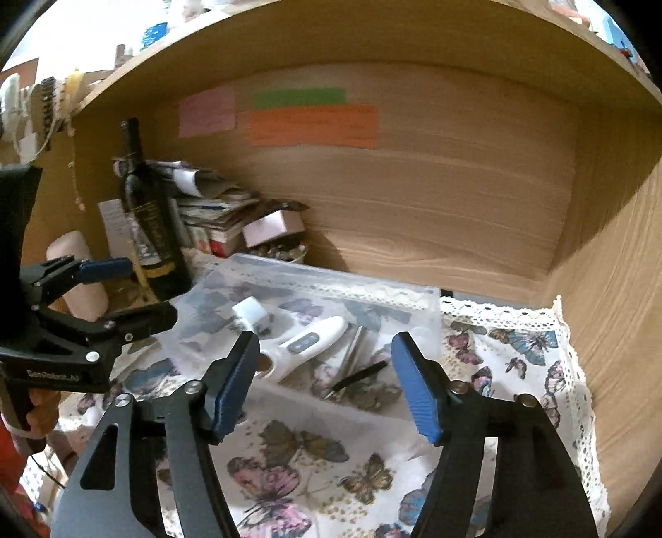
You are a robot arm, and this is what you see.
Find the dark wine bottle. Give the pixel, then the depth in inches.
(149, 215), 11.4 inches
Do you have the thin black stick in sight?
Yes.
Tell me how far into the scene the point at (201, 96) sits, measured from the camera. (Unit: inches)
13.6 inches.
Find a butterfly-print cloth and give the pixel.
(315, 468)
